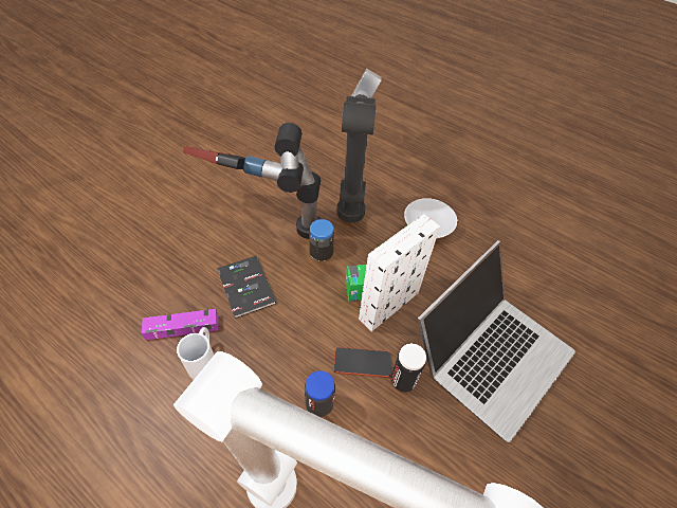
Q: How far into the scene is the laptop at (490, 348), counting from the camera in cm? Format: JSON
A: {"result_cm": 118.7}
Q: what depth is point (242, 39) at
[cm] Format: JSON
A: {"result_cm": 212.3}
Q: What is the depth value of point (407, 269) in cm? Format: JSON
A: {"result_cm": 110.1}
